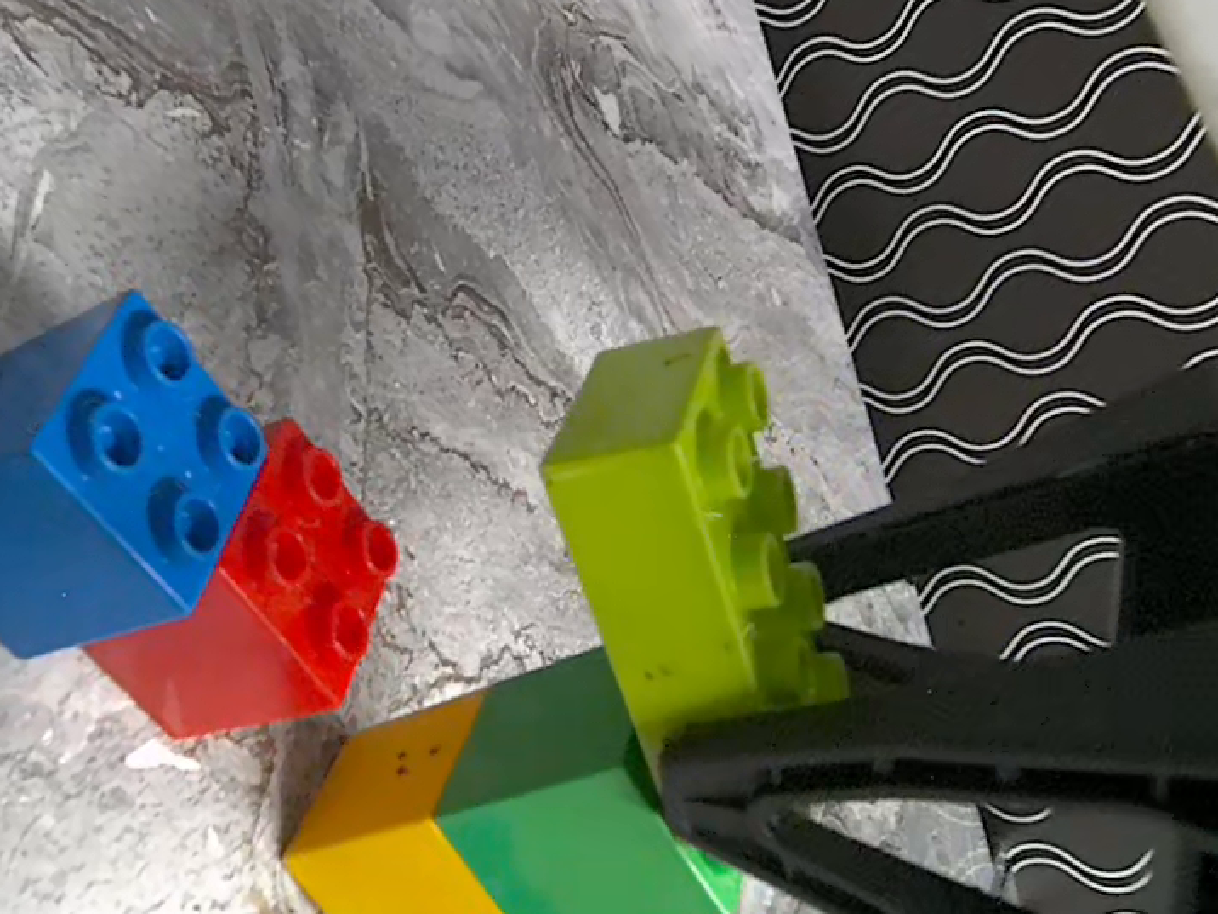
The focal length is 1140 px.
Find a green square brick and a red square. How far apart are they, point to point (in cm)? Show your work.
Green square brick: at (548, 800), depth ≈ 17.9 cm
Red square: at (266, 652), depth ≈ 17.3 cm
Difference across the image ≈ 4.9 cm
Depth difference = 17.9 - 17.3 = 0.6 cm
Total distance = sqrt(difference across the image^2 + depth difference^2) = sqrt(4.9^2 + 0.6^2) = 4.9 cm
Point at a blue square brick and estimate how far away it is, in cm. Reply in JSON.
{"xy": [62, 502], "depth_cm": 14.6}
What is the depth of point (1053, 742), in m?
0.12
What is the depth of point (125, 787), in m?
0.19
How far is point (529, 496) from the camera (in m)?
0.32
